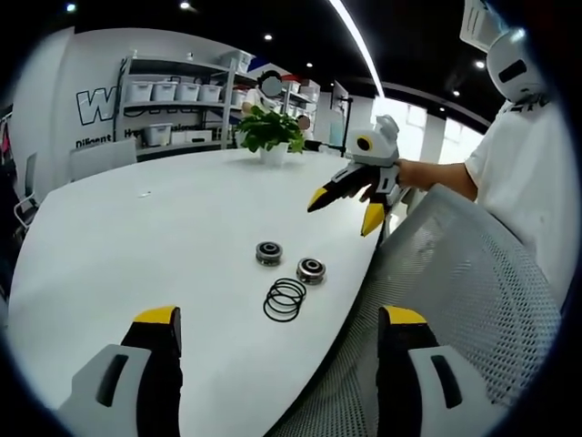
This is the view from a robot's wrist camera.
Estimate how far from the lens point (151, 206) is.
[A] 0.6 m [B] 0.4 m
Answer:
[B] 0.4 m
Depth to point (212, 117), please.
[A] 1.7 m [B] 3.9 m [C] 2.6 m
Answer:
[C] 2.6 m
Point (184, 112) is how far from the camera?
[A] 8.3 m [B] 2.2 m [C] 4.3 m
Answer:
[B] 2.2 m
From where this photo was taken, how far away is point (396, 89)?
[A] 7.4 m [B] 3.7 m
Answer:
[B] 3.7 m
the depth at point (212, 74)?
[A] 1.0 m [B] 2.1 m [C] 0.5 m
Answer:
[B] 2.1 m
